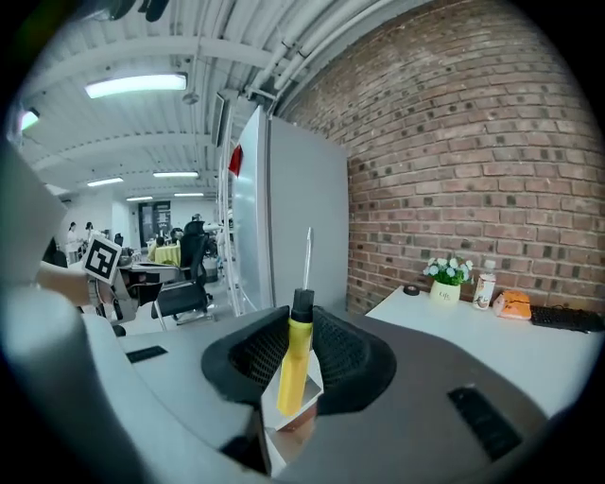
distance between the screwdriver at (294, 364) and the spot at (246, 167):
65.1 centimetres
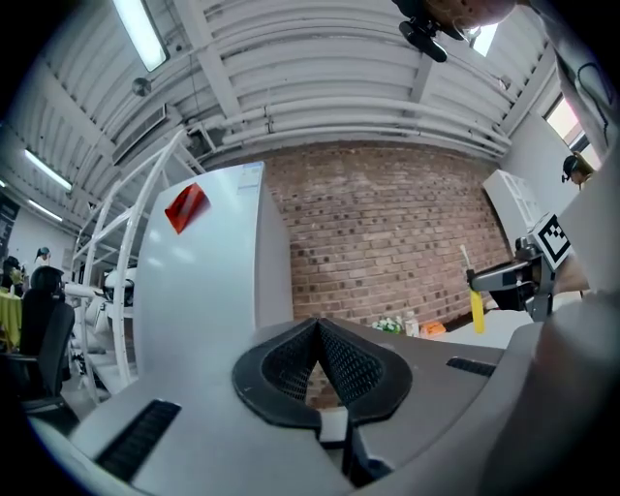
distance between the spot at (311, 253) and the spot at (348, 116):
125.4 centimetres
